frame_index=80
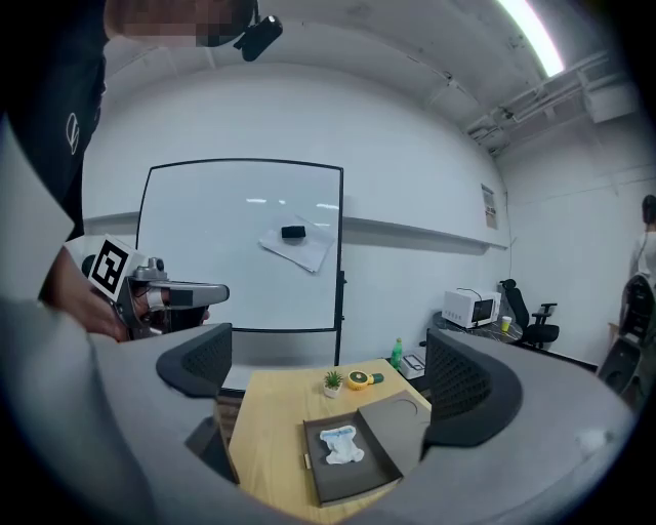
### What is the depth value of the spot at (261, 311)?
About 28.1 in.

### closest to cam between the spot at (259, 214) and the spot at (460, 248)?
The spot at (259, 214).

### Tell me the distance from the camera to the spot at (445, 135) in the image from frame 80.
About 49.3 in.

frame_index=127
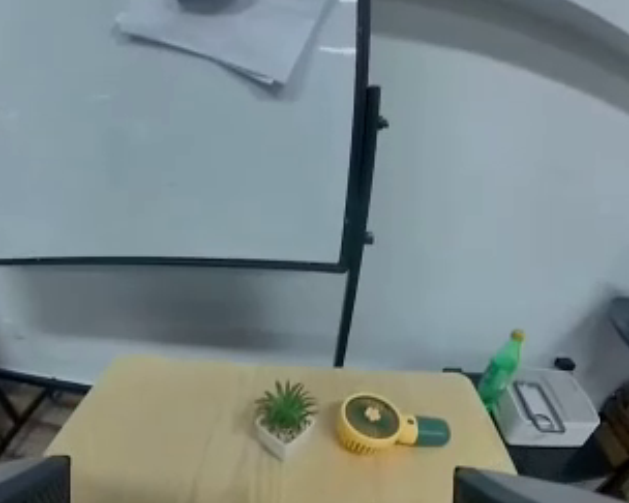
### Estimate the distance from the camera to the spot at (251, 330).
About 39.9 in.

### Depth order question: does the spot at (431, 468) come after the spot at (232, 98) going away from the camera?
No.

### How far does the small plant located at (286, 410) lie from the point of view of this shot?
About 12.4 in.

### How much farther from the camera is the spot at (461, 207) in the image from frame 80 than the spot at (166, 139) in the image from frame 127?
28.8 in.

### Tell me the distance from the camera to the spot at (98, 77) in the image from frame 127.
About 18.3 in.

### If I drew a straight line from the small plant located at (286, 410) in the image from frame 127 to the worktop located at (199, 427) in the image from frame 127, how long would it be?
About 5.2 in.

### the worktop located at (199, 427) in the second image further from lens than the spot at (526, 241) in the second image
No.

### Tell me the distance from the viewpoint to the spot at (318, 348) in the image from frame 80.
About 42.9 in.

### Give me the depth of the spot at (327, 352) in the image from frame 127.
About 41.6 in.

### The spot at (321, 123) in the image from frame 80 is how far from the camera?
About 36.7 in.

